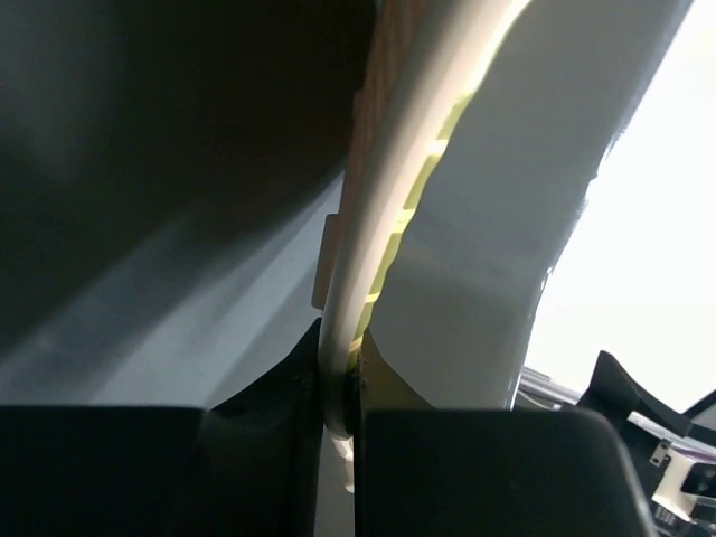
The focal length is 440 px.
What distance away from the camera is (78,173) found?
0.104 m

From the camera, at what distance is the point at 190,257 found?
0.507 feet

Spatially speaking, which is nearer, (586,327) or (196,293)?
(196,293)

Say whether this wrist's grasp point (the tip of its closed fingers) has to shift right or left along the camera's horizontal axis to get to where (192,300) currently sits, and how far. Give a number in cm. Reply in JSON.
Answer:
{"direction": "left", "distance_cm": 5.5}

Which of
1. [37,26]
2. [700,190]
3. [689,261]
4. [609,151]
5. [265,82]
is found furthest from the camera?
[689,261]

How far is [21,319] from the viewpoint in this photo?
10.3 centimetres

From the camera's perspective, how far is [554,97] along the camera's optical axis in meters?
0.274

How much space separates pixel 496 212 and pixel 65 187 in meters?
0.300

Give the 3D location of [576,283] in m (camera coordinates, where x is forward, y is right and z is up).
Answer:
(0.778, 0.389, -0.020)

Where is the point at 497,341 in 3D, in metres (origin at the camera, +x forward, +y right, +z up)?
(0.322, 0.102, -0.051)

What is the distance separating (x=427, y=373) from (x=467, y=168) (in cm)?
15.2

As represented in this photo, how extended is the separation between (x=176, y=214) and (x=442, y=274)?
0.249 m

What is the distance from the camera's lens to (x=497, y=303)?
13.47 inches

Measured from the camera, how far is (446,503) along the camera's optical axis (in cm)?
3.0

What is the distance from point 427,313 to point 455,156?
0.119 metres

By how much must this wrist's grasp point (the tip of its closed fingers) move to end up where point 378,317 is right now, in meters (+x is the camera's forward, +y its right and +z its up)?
(0.176, 0.021, -0.016)

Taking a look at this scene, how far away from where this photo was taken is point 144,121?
4.59 inches

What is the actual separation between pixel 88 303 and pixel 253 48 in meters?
0.096

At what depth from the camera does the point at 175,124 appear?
12.7 cm

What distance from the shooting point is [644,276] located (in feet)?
2.338

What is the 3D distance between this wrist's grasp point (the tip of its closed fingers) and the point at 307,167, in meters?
0.093

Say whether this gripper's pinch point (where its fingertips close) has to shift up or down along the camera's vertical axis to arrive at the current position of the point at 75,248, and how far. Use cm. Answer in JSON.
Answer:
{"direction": "up", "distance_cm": 2.3}

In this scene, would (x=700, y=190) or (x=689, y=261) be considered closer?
(x=700, y=190)

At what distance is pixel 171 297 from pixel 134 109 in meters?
0.065

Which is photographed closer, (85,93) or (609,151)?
(85,93)

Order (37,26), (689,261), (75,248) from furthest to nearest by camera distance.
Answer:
(689,261)
(75,248)
(37,26)

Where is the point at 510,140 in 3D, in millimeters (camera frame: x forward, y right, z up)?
(302, 105, 91)
